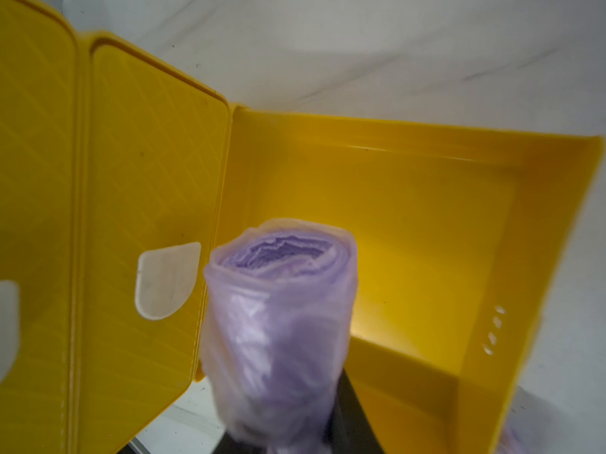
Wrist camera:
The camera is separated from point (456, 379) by 18.3 centimeters.
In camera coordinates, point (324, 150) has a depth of 20.6 centimeters.
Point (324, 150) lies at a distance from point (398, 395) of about 19.0 centimeters.
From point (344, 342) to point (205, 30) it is 29.7 centimeters.
